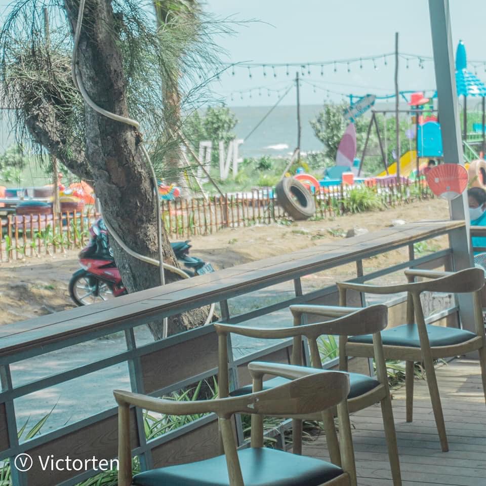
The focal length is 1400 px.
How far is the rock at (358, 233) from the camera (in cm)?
2200.0
